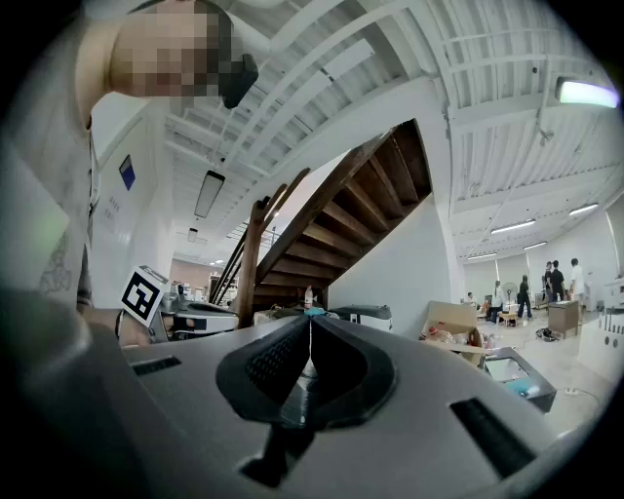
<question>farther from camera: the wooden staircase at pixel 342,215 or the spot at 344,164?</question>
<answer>The farther one is the wooden staircase at pixel 342,215.</answer>
